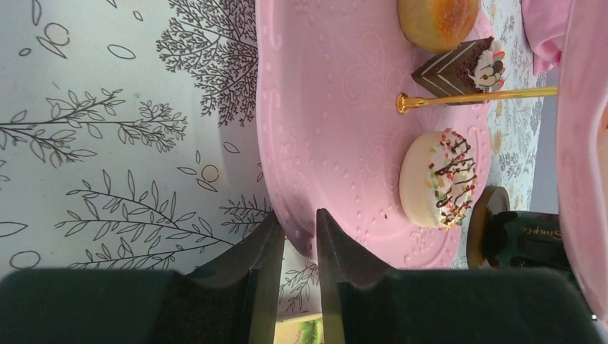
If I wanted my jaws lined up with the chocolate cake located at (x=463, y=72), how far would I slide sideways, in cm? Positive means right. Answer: 10.1
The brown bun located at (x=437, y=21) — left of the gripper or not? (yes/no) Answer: No
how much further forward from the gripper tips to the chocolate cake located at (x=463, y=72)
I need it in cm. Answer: 9.1
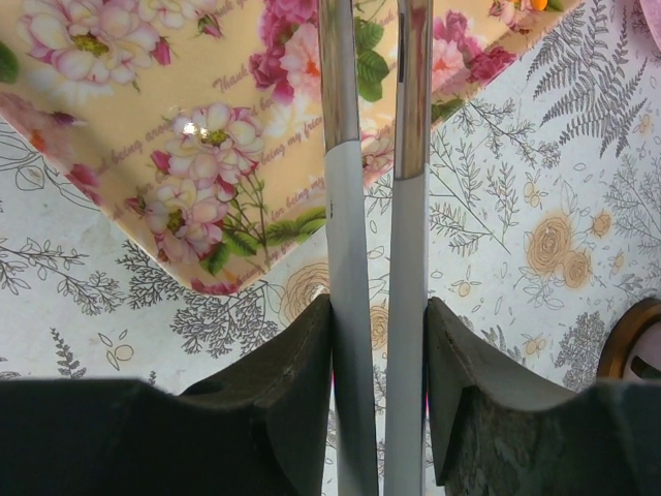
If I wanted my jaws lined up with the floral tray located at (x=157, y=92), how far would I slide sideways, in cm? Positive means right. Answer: -8.6
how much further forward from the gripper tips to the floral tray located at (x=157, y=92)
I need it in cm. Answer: 7.5
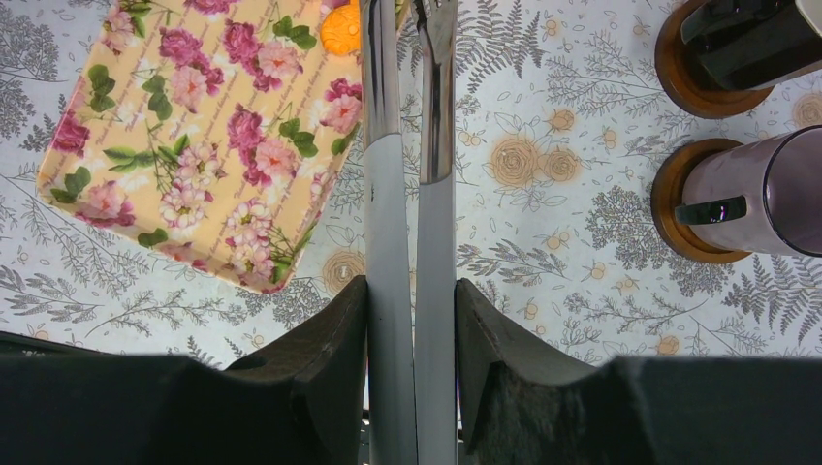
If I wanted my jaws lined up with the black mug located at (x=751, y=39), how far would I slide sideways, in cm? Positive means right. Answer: 23.2
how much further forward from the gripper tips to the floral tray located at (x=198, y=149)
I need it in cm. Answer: 19.1
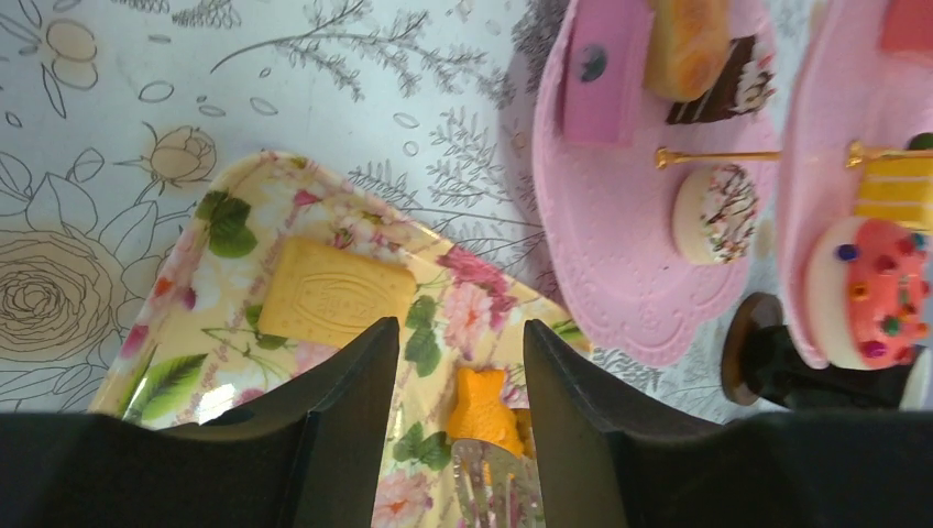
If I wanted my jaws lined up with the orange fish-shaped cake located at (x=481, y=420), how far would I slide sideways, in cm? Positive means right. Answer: 0.8
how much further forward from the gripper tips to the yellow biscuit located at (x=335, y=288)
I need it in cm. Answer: 2.4
